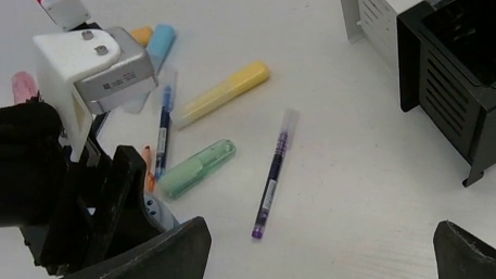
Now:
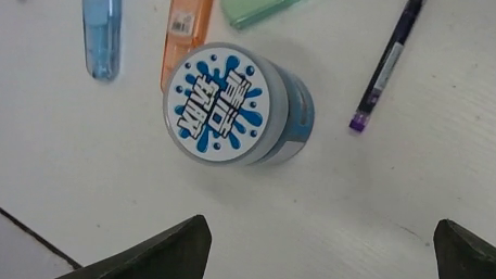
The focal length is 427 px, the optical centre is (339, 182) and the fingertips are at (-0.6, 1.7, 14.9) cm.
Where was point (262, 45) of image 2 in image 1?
[188, 203]
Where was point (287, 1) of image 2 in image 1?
[201, 174]
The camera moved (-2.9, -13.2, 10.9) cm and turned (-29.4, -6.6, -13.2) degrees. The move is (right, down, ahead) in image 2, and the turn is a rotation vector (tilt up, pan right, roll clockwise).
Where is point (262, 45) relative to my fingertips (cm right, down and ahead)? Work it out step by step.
In image 1: (188, 203)
Lens distortion: small
With the camera's turn undone = (188, 203) rotated by (29.4, 6.6, 13.2) degrees = (252, -62)
Disparity in y = -62 - 45 = -107 px
Pixels from centre = -62 - 182 = -244 px
Depth = (focal length · move down - pixels from centre · move ahead) / disparity = (427 · (-13.2) - (-244) · 10.9) / (-107) = (-5636.4 - (-2659.6)) / (-107) = -2976.8 / (-107) = 27.8 cm
Right of the camera = (x - centre x) · depth / focal length = (262 - 339) · 27.8 / 427 = -5.0 cm
Down from the camera = (y - centre y) · depth / focal length = (45 - 182) · 27.8 / 427 = -8.9 cm
From the fingertips = (right, down, depth) - fingertips = (-5.0, -8.9, 27.8) - (-0.6, 1.7, 14.9) = (-4.4, -10.6, 12.9) cm
Would the fingertips close on that exact spot? no
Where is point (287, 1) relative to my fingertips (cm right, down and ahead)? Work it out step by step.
In image 1: (201, 174)
Lens distortion: small
With the camera's turn undone = (201, 174) rotated by (29.4, 6.6, 13.2) degrees = (269, -96)
Disparity in y = -96 - 1 = -97 px
Pixels from centre = -96 - 182 = -278 px
Depth = (focal length · move down - pixels from centre · move ahead) / disparity = (427 · (-13.2) - (-278) · 10.9) / (-97) = (-5636.4 - (-3030.2)) / (-97) = -2606.2 / (-97) = 26.9 cm
Right of the camera = (x - centre x) · depth / focal length = (287 - 339) · 26.9 / 427 = -3.3 cm
Down from the camera = (y - centre y) · depth / focal length = (1 - 182) · 26.9 / 427 = -11.4 cm
From the fingertips = (right, down, depth) - fingertips = (-3.3, -11.4, 26.9) - (-0.6, 1.7, 14.9) = (-2.7, -13.1, 12.0) cm
Would the fingertips close on that exact spot? no
